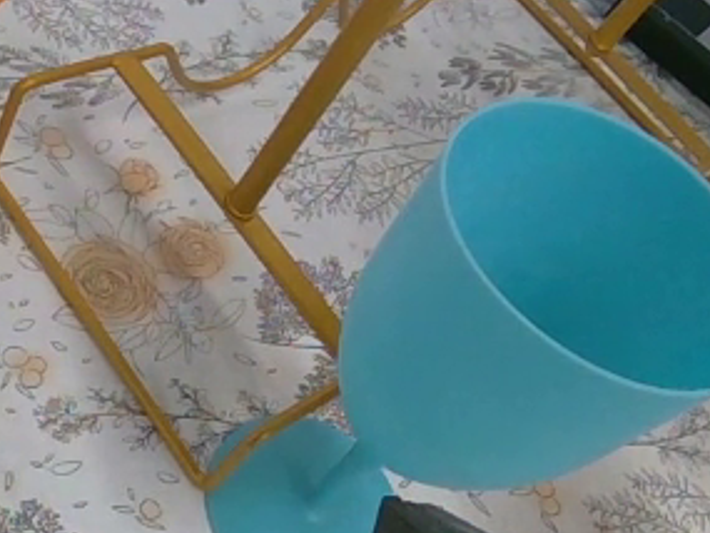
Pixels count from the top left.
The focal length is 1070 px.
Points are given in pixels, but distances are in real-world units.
Distance of the point at 688,66 relative to the point at 653,18? 31 mm
Please verify whether the lens is less than 360 mm from the point at 653,18. Nope
Is it the point at 601,123 or the point at 521,389 that's closer to the camera? The point at 521,389
How far is the point at 352,237 from where the picture was taken? 472 mm
Quick one: depth of the point at 469,130? 272 mm
